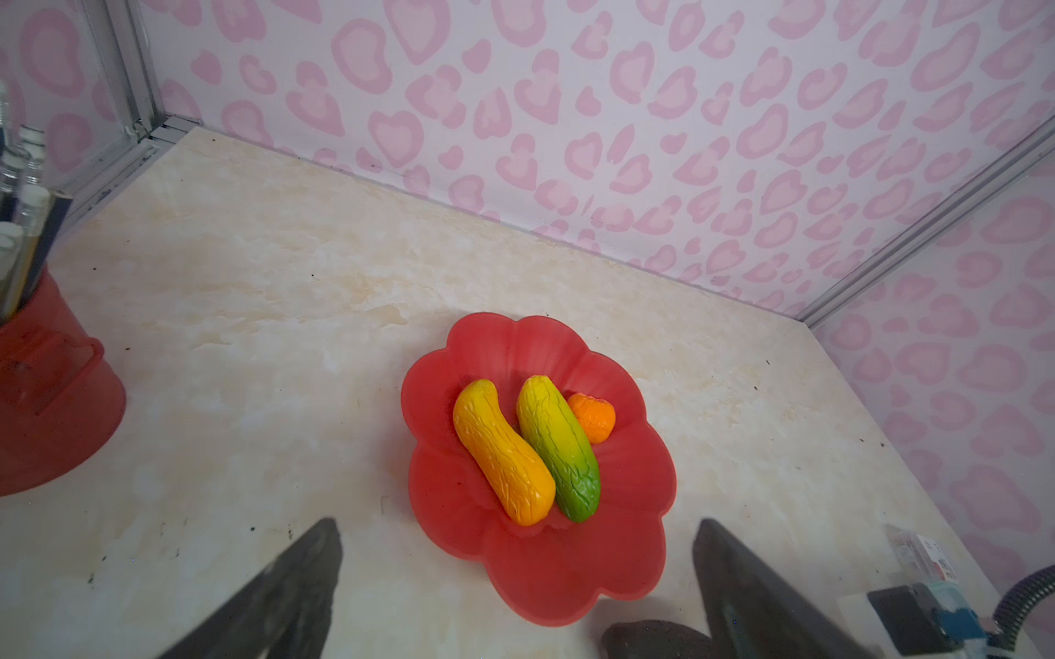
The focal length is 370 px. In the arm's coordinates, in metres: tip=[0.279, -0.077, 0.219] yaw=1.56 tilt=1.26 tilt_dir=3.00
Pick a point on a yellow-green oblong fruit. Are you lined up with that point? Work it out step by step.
Yellow-green oblong fruit: at (551, 429)
Spot straight below the gripper: (384, 643)
Gap right in the picture ≈ 0.105 m
Gap up in the picture ≈ 0.137 m
Picture right, in the arm's axes = (cos(yaw), sin(yaw)) = (cos(1.56), sin(1.56)) = (0.011, 1.000)
Picture up, in the arm's axes = (-sin(yaw), cos(yaw)) = (-1.000, 0.011)
Move = gap right · picture right + gap up · picture up = 0.105 · (0.011, 1.000) + 0.137 · (-1.000, 0.011) = (-0.136, 0.107) m
Target = tip + move = (0.279, -0.077) + (-0.136, 0.107) = (0.143, 0.030) m
Length of the move = √((-0.136)² + 0.107²) = 0.173 m
Lined up (within 0.02 m)? 0.173 ≥ 0.02, so no
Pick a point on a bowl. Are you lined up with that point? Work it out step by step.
Bowl: at (554, 564)
Spot straight below the gripper: (384, 643)
Gap right in the picture ≈ 0.114 m
Gap up in the picture ≈ 0.045 m
Picture right, in the arm's axes = (cos(yaw), sin(yaw)) = (cos(1.56), sin(1.56)) = (0.011, 1.000)
Picture up, in the arm's axes = (-sin(yaw), cos(yaw)) = (-1.000, 0.011)
Move = gap right · picture right + gap up · picture up = 0.114 · (0.011, 1.000) + 0.045 · (-1.000, 0.011) = (-0.044, 0.114) m
Target = tip + move = (0.279, -0.077) + (-0.044, 0.114) = (0.235, 0.037) m
Length of the move = √((-0.044)² + 0.114²) = 0.122 m
Lined up (within 0.02 m)? 0.122 ≥ 0.02, so no
